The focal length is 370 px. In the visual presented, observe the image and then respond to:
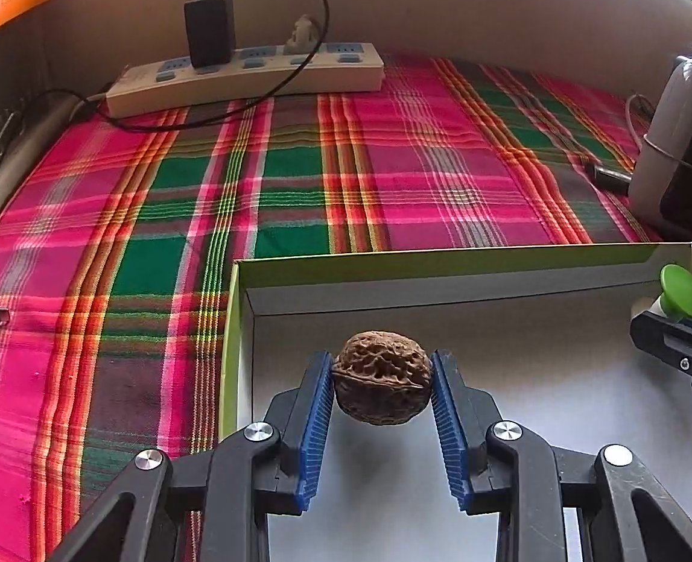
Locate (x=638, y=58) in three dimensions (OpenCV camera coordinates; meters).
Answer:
(0.422, -0.327, 0.344)

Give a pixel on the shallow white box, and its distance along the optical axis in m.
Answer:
[441, 279], 0.147 m

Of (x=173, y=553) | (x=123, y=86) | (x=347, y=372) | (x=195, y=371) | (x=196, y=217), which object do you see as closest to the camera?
(x=173, y=553)

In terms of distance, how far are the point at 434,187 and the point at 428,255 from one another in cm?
9.4

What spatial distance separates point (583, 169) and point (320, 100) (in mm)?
224

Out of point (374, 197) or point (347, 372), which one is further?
point (374, 197)

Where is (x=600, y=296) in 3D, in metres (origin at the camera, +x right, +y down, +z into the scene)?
(0.135, 0.010, 0.165)

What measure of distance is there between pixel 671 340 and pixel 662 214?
12.6 cm

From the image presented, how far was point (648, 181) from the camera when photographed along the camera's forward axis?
18.4 centimetres

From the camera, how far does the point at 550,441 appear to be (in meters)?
0.12

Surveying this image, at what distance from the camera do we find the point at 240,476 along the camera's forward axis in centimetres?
6.6

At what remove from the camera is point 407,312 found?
0.518 ft

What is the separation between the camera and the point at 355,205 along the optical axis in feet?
0.66

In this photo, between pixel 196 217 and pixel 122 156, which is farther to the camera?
pixel 122 156

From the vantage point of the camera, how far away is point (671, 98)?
14.5 centimetres

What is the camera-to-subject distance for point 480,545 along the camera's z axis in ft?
0.33

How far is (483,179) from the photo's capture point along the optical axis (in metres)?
0.22

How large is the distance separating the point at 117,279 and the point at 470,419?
0.568 ft
